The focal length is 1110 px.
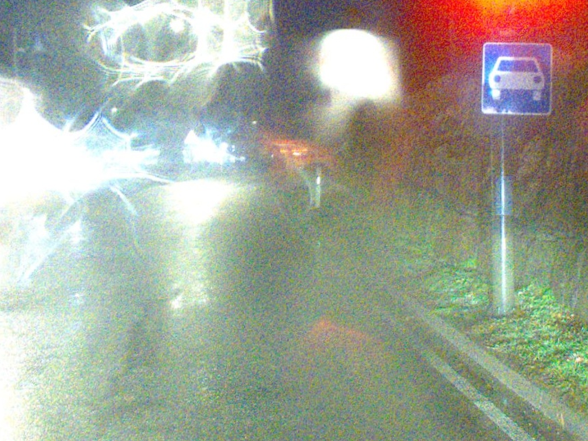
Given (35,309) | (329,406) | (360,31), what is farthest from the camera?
(360,31)

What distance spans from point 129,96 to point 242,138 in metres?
7.59

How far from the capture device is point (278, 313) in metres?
11.1

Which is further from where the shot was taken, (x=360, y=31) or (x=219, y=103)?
(x=219, y=103)

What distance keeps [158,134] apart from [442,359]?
6251 centimetres

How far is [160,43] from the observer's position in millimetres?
69504

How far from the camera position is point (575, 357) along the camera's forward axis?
7.56m

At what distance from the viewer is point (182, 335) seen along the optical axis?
31.1 ft

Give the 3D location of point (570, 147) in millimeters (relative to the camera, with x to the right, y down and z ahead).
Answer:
(2411, -610, 9837)

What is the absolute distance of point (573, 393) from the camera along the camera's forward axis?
7.00m

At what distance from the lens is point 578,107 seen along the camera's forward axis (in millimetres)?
9797

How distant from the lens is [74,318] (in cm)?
1022

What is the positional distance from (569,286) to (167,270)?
264 inches

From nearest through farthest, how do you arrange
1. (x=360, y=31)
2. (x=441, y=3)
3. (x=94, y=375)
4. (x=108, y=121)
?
(x=94, y=375), (x=441, y=3), (x=360, y=31), (x=108, y=121)

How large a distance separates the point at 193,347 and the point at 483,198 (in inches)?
114

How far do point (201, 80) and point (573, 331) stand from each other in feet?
205

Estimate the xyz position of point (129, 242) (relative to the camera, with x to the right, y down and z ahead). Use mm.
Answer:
(-2830, 353, 19040)

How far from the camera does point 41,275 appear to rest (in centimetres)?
1397

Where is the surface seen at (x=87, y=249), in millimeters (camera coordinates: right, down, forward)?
(-3314, 447, 17737)

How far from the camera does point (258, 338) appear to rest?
30.8ft

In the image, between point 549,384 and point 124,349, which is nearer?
point 549,384

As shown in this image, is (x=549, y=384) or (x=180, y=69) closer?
(x=549, y=384)

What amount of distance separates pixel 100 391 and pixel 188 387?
1.94 ft
